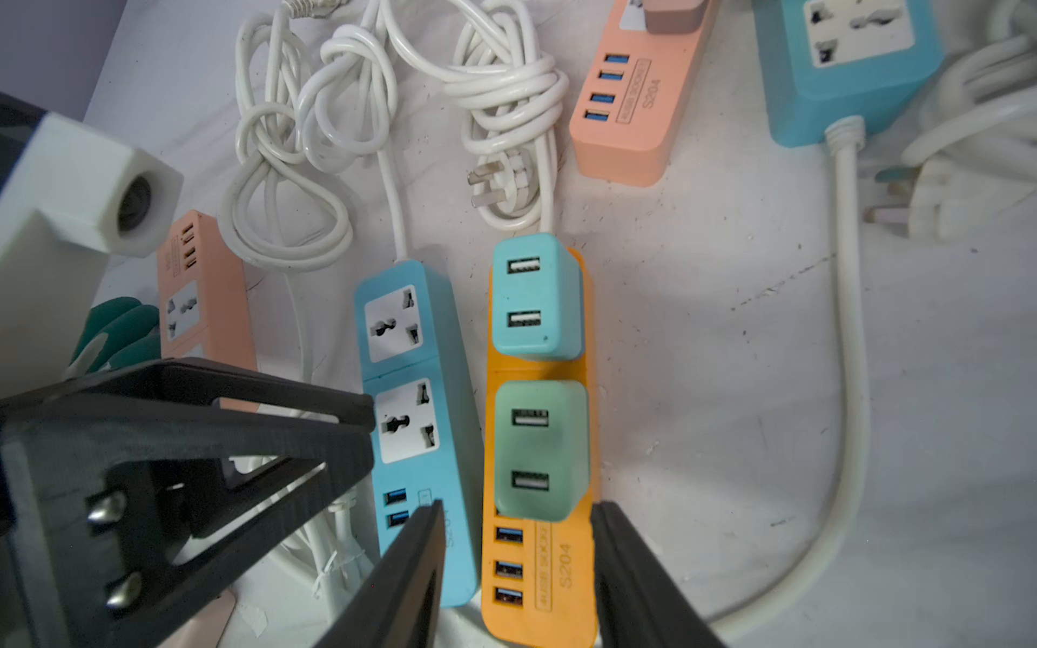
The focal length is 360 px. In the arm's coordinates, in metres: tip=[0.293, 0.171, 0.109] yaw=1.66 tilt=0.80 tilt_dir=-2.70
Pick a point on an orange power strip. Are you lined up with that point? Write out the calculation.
Orange power strip: at (540, 565)
Going straight down, the gripper lands at: (544, 503)
Error right in the picture ~ -0.014 m
Error up in the picture ~ -0.030 m
Picture right, in the arm's axes = (cos(yaw), sin(yaw)) = (cos(1.66), sin(1.66)) = (-0.089, 0.996)
Picture up, in the arm's axes = (-sin(yaw), cos(yaw)) = (-0.996, -0.089)
Move = error right * picture right + error up * picture up = -0.014 * (-0.089, 0.996) + (-0.030) * (-0.996, -0.089) = (0.031, -0.011) m
Target = tip + move = (0.293, 0.171) + (0.031, -0.011) = (0.324, 0.160) m
Distance to move = sqrt(0.031**2 + (-0.011)**2) = 0.033 m
Lined up (within 0.02 m)? 0.033 >= 0.02, so no
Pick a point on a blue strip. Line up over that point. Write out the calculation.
Blue strip: at (415, 391)
Going straight down, the gripper lands at: (544, 503)
Error right in the picture ~ -0.078 m
Error up in the picture ~ 0.039 m
Picture right, in the arm's axes = (cos(yaw), sin(yaw)) = (cos(1.66), sin(1.66)) = (-0.089, 0.996)
Picture up, in the arm's axes = (-sin(yaw), cos(yaw)) = (-0.996, -0.089)
Move = error right * picture right + error up * picture up = -0.078 * (-0.089, 0.996) + 0.039 * (-0.996, -0.089) = (-0.032, -0.081) m
Target = tip + move = (0.293, 0.171) + (-0.032, -0.081) = (0.261, 0.090) m
Distance to move = sqrt((-0.032)**2 + (-0.081)**2) = 0.087 m
Lined up already (within 0.02 m)? 0.087 >= 0.02, so no
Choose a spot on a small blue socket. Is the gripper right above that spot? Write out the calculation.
Small blue socket: at (853, 62)
Going straight down, the gripper lands at: (544, 503)
Error right in the picture ~ 0.128 m
Error up in the picture ~ 0.160 m
Picture right, in the arm's axes = (cos(yaw), sin(yaw)) = (cos(1.66), sin(1.66)) = (-0.089, 0.996)
Picture up, in the arm's axes = (-sin(yaw), cos(yaw)) = (-0.996, -0.089)
Move = error right * picture right + error up * picture up = 0.128 * (-0.089, 0.996) + 0.160 * (-0.996, -0.089) = (-0.171, 0.113) m
Target = tip + move = (0.293, 0.171) + (-0.171, 0.113) = (0.122, 0.284) m
Distance to move = sqrt((-0.171)**2 + 0.113**2) = 0.205 m
Lined up (within 0.02 m)? 0.205 >= 0.02, so no
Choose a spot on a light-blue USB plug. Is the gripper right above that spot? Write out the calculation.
Light-blue USB plug: at (537, 296)
Going straight down, the gripper lands at: (544, 503)
Error right in the picture ~ 0.001 m
Error up in the picture ~ 0.065 m
Picture right, in the arm's axes = (cos(yaw), sin(yaw)) = (cos(1.66), sin(1.66)) = (-0.089, 0.996)
Picture up, in the arm's axes = (-sin(yaw), cos(yaw)) = (-0.996, -0.089)
Move = error right * picture right + error up * picture up = 0.001 * (-0.089, 0.996) + 0.065 * (-0.996, -0.089) = (-0.065, -0.005) m
Target = tip + move = (0.293, 0.171) + (-0.065, -0.005) = (0.228, 0.166) m
Distance to move = sqrt((-0.065)**2 + (-0.005)**2) = 0.065 m
Lined up (within 0.02 m)? 0.065 >= 0.02, so no
